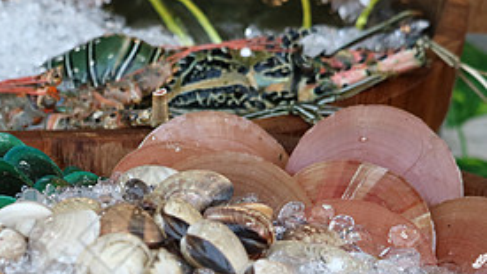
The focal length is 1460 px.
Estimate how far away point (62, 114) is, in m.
1.151
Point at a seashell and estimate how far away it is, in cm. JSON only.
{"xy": [383, 149], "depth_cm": 91.4}
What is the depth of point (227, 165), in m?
0.886
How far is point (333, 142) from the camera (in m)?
0.921
